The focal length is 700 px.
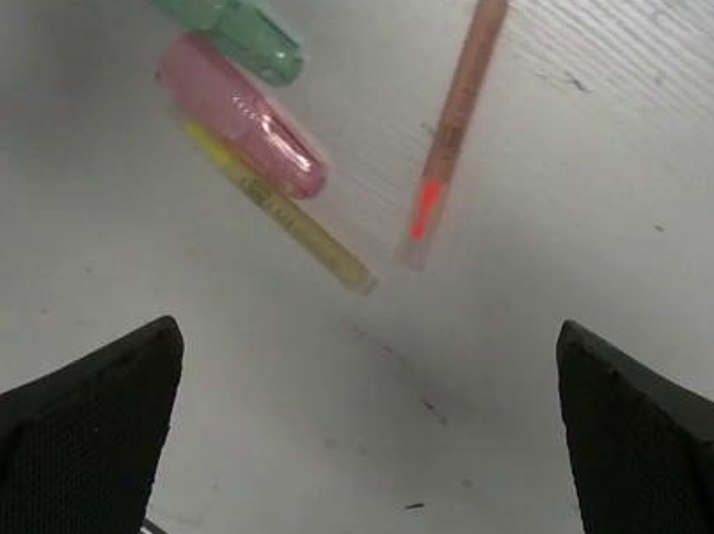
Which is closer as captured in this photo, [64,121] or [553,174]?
[553,174]

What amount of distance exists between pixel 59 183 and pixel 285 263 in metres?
0.116

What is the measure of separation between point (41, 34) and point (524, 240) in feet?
0.770

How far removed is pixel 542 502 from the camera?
0.312m

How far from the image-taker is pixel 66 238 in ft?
1.117

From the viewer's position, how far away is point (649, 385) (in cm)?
10.5

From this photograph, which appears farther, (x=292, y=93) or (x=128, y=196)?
(x=128, y=196)

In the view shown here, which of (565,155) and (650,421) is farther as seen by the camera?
(565,155)

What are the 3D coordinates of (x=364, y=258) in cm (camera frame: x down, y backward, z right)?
(-0.4, -30.6, 0.4)

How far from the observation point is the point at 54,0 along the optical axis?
1.030ft

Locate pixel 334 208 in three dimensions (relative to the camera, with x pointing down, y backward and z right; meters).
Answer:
(-0.026, -0.304, -0.009)

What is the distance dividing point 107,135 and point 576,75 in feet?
0.682

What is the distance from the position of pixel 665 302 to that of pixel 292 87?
18.0 cm

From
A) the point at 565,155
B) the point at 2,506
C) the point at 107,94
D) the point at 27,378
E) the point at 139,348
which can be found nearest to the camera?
the point at 2,506

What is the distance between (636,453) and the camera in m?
0.099

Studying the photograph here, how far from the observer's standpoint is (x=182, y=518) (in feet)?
1.192

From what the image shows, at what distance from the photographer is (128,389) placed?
0.410 ft

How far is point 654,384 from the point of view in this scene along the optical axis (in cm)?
10.7

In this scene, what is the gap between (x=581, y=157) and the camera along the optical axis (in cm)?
27.4

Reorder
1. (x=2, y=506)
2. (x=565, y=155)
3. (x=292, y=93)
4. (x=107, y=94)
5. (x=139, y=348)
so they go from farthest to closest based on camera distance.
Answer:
(x=107, y=94)
(x=292, y=93)
(x=565, y=155)
(x=139, y=348)
(x=2, y=506)

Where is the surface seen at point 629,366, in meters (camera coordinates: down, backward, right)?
(0.017, -0.115, 0.046)

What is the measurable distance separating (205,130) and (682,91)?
0.196 metres

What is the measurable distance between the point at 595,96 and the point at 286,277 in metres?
0.153
